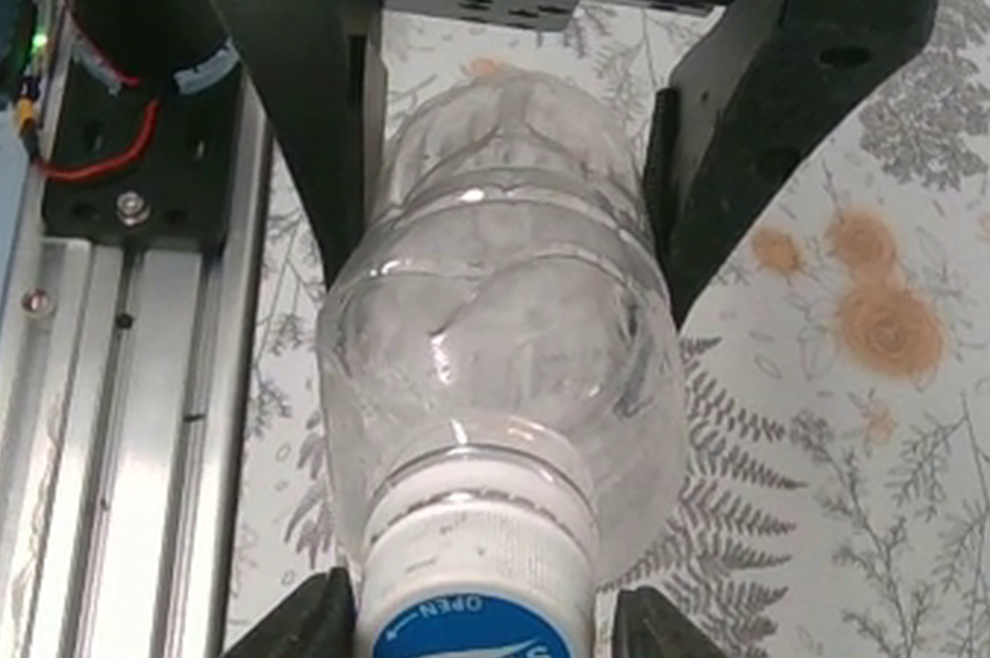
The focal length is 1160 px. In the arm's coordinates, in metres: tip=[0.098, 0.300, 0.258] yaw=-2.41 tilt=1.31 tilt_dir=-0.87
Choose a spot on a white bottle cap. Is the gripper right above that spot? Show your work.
White bottle cap: pixel (465, 656)
Going straight down, the gripper lands at: (482, 608)
Offset right in the image ≈ -0.002 m
Offset up in the image ≈ -0.008 m
Image right, in the arm's axes = (cos(yaw), sin(yaw)) = (cos(-2.41), sin(-2.41)) = (-0.744, -0.668)
Image up, in the arm's axes = (-sin(yaw), cos(yaw)) = (0.668, -0.744)
Move = offset right * image right + offset up * image up = -0.002 * (-0.744, -0.668) + (-0.008) * (0.668, -0.744) = (-0.004, 0.007) m
Goal = tip + move = (0.098, 0.300) + (-0.004, 0.007) = (0.094, 0.307) m
Distance to move = sqrt((-0.004)^2 + 0.007^2) = 0.008 m
Lined up (within 0.02 m)? 0.008 < 0.02, so yes
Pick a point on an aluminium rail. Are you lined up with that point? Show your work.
Aluminium rail: pixel (95, 492)
Going straight down, the gripper lands at: (482, 608)
Offset right in the image ≈ -0.111 m
Offset up in the image ≈ 0.117 m
Image right, in the arm's axes = (cos(yaw), sin(yaw)) = (cos(-2.41), sin(-2.41)) = (-0.744, -0.668)
Image up, in the arm's axes = (-sin(yaw), cos(yaw)) = (0.668, -0.744)
Move = offset right * image right + offset up * image up = -0.111 * (-0.744, -0.668) + 0.117 * (0.668, -0.744) = (0.161, -0.013) m
Goal = tip + move = (0.098, 0.300) + (0.161, -0.013) = (0.259, 0.287) m
Distance to move = sqrt(0.161^2 + (-0.013)^2) = 0.162 m
Lined up (within 0.02 m)? 0.162 >= 0.02, so no
